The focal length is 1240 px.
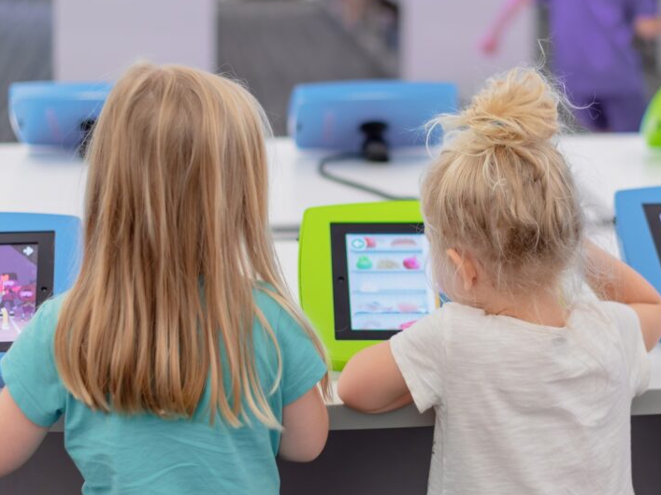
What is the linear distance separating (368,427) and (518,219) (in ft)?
1.10

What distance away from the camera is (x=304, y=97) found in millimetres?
2393

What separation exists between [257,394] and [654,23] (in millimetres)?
2948

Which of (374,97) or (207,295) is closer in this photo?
(207,295)

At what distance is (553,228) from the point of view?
1.27 meters

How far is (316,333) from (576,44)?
284 centimetres

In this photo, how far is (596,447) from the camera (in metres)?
1.35

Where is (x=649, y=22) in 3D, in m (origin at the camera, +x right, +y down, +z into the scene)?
(1.01, -0.71, 3.90)

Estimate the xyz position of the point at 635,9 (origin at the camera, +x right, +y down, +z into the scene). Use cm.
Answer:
(99, -78, 400)

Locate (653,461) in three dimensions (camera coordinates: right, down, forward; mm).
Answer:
(523, 347, 1991)

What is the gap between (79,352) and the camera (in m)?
1.26

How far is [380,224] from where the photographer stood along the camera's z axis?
1.67 metres

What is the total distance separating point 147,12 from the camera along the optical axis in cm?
504

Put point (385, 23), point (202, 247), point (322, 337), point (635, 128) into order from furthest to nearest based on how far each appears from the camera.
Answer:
point (385, 23) > point (635, 128) > point (322, 337) > point (202, 247)

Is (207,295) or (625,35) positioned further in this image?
(625,35)

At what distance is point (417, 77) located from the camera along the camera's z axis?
19.4 feet

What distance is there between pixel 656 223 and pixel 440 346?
0.51 m

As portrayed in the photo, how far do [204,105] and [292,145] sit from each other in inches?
53.0

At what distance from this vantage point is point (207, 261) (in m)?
1.27

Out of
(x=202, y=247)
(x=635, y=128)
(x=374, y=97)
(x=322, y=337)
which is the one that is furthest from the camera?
(x=635, y=128)

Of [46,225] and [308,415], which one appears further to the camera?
[46,225]

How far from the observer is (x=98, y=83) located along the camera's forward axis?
7.51 ft

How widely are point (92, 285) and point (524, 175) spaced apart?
1.50ft
